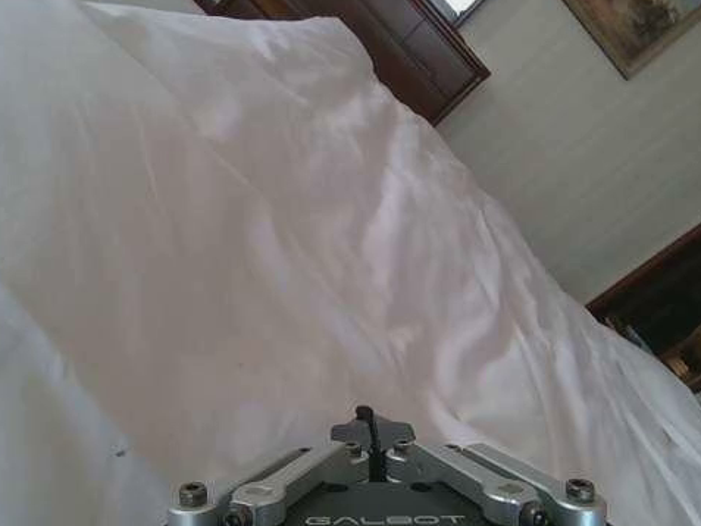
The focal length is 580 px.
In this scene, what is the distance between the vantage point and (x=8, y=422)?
130 millimetres

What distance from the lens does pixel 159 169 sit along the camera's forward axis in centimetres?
24.9

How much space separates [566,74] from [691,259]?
1292 mm

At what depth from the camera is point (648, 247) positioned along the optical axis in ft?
11.558

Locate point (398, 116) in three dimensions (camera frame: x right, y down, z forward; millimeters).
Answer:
(97, -293, 1190)

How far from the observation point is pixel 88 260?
0.180 meters

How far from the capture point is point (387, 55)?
2.820 m

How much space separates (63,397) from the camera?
147mm

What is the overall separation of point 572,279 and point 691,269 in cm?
64.7

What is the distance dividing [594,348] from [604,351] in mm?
140

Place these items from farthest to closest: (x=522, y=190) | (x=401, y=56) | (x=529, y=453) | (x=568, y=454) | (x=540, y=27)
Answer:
(x=522, y=190), (x=540, y=27), (x=401, y=56), (x=568, y=454), (x=529, y=453)

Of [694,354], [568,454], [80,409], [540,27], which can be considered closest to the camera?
[80,409]

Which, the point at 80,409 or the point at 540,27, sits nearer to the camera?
the point at 80,409

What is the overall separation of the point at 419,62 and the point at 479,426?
8.713 feet

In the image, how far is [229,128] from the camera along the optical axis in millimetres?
375

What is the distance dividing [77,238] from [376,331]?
0.239 m

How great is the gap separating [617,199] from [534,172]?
0.518m

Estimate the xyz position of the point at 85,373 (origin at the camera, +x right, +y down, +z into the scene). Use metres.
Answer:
(-0.074, 0.031, 0.158)

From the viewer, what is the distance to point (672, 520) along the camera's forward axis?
593 millimetres

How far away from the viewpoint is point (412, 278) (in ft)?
1.694

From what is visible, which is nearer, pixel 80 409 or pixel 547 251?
pixel 80 409

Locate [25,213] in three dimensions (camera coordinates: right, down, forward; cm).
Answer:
(-9.4, -1.4, 16.6)

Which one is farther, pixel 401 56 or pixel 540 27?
pixel 540 27
